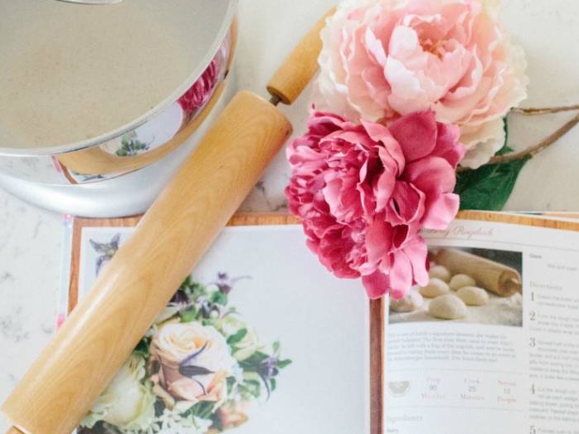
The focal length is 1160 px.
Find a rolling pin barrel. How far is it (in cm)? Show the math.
Position in the image: (147, 270)
Endpoints: (27, 433), (270, 104)
Apparent size = √((270 - 27)² + (433 - 104)²) = 409 px
True size ≈ 25.2 cm
Depth = focal length · true size / apparent size = 1160 · 25.2 / 409 = 71.5 cm
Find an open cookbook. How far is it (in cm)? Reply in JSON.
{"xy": [401, 395], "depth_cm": 72.1}
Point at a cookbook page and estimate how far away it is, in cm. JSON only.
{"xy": [531, 386], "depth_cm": 72.7}
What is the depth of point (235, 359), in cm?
74.0
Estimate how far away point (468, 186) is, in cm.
74.9
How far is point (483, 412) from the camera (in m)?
0.720
